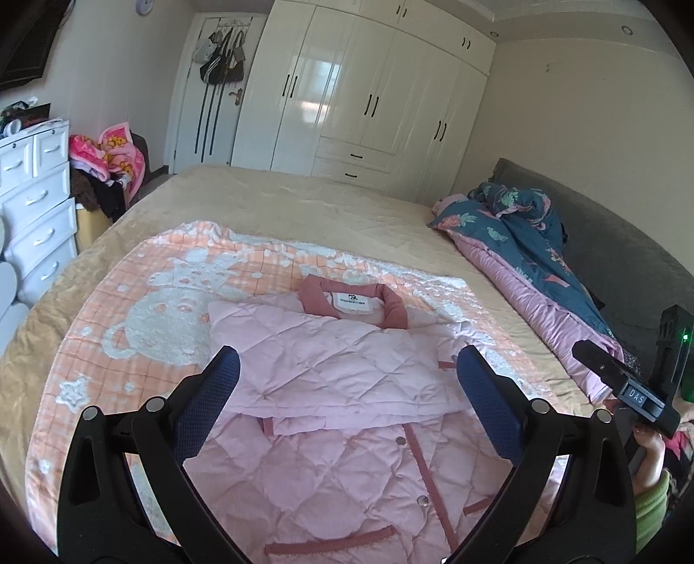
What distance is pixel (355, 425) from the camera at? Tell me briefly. Along the camera's viewing axis, pixel (355, 425) is 0.313 meters out.
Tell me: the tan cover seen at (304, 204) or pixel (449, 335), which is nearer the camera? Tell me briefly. Between the tan cover seen at (304, 204) and pixel (449, 335), the lens is nearest to pixel (449, 335).
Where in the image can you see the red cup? I don't see any red cup in this image.
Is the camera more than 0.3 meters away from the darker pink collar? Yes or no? yes
